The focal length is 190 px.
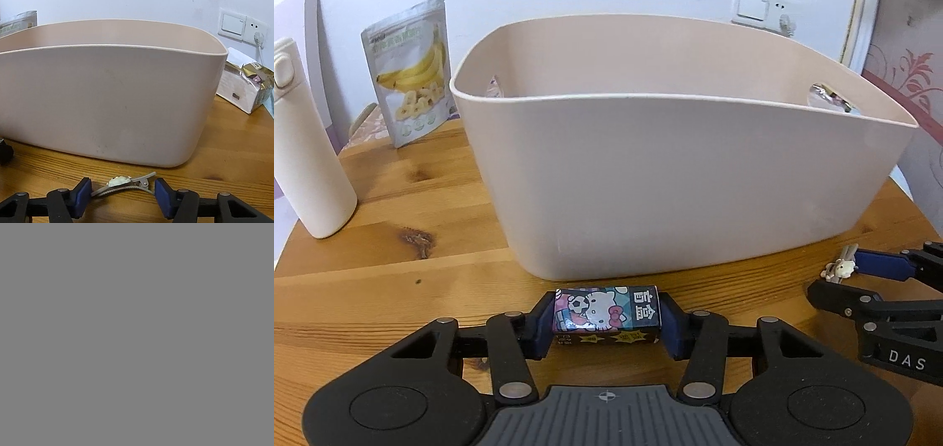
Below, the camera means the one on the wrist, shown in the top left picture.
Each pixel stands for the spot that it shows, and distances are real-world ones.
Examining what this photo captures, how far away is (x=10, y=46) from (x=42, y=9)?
387mm

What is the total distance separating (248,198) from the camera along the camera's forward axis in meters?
0.15

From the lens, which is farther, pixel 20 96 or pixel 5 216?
pixel 20 96

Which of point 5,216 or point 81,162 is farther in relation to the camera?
point 81,162

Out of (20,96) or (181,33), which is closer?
(20,96)

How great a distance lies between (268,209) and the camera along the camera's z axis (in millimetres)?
139

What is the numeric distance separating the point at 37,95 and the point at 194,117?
0.396 feet

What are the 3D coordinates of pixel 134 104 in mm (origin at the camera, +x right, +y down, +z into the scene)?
(-2, -5, 130)

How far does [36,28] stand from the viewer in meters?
0.28

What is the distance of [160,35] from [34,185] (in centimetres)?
26.9

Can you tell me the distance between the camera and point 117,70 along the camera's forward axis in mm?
114

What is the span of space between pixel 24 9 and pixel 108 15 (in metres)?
0.32

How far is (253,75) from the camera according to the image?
278 millimetres

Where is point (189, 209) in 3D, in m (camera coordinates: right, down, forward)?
(0.024, 0.042, 0.073)

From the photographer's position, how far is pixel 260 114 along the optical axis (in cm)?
29.9

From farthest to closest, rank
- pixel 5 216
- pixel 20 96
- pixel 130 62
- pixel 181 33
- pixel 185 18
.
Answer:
pixel 185 18 > pixel 181 33 > pixel 20 96 > pixel 130 62 > pixel 5 216

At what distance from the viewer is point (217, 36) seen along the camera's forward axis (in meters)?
0.53

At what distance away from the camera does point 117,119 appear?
14.0cm

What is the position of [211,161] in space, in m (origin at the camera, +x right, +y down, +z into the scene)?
(0.085, 0.054, 0.195)

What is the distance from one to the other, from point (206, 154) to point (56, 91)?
0.17 metres

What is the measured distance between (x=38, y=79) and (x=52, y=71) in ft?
0.05

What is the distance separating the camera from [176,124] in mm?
139

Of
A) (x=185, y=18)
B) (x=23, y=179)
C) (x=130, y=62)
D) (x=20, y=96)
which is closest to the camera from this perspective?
(x=130, y=62)
